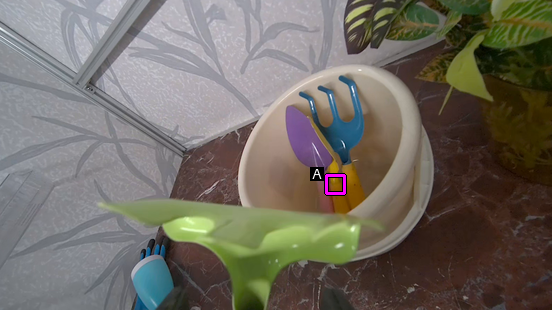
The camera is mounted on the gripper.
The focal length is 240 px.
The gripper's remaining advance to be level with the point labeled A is twenty-four centimetres.
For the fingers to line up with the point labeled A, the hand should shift twelve centimetres to the right.
